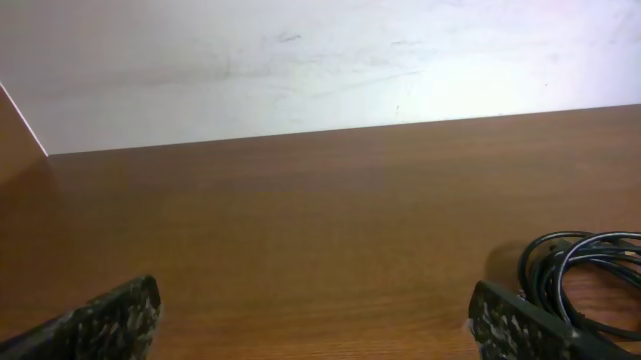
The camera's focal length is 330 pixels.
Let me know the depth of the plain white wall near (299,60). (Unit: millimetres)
554 mm.

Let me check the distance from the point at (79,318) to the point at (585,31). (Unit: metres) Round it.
0.73 m.

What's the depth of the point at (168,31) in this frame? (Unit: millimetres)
528 mm.

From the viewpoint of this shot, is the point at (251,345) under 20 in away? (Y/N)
Y.

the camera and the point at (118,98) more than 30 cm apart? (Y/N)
Y.

